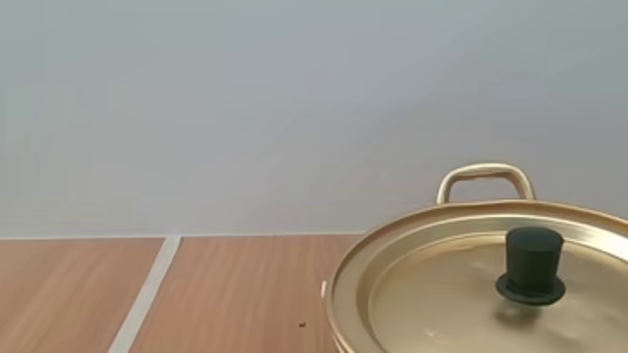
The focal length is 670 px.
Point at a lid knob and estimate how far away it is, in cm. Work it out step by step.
Pixel: (530, 283)
Edges: (530, 228), (530, 303)
Apparent size = 303 - 228 = 75 px
Physical size ~ 3.1 cm
Distance from the camera = focal length * physical size / apparent size = 670 * 3.1 / 75 = 27.7 cm
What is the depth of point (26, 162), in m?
0.482
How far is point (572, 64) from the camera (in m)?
0.430
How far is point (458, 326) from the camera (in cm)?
26.6
